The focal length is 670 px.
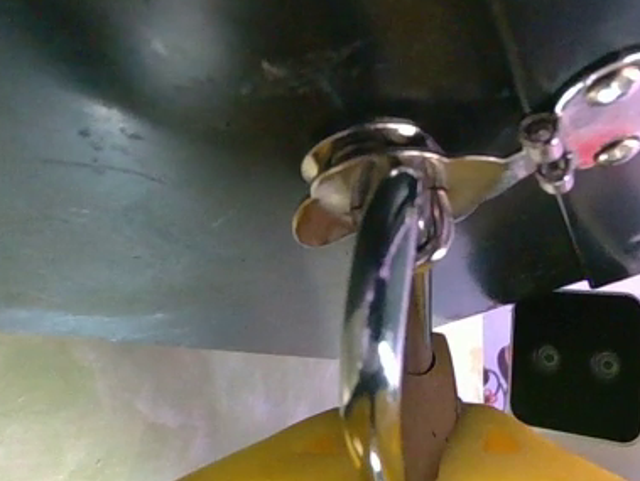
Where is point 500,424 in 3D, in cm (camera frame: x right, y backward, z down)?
(2.3, -8.4, 2.3)

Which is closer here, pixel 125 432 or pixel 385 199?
pixel 385 199

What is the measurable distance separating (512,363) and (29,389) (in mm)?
131

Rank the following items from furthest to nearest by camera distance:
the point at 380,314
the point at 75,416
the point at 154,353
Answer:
the point at 154,353 → the point at 75,416 → the point at 380,314

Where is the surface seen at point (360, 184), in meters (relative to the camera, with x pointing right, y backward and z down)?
(0.005, -0.072, -0.006)

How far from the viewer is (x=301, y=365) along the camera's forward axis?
273 millimetres

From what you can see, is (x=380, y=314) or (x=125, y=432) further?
(x=125, y=432)

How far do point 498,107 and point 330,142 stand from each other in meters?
0.018

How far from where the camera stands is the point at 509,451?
0.078 meters

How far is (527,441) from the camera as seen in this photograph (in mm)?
80

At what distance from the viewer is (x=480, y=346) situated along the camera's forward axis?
598 millimetres

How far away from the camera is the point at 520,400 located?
0.197 meters

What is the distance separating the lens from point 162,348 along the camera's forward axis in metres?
0.197

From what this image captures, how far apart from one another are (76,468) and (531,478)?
0.126 meters

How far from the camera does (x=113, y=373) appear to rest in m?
0.177

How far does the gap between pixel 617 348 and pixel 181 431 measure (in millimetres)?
127

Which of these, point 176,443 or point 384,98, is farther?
point 176,443

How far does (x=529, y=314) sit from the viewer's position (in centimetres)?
19.9

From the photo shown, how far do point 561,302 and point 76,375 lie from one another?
5.22 inches

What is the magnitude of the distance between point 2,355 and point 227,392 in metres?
0.088

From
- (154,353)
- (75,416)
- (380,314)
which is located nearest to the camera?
(380,314)

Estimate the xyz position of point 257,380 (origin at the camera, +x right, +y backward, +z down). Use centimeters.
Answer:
(-2.1, -24.2, 4.9)

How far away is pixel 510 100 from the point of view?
65 mm
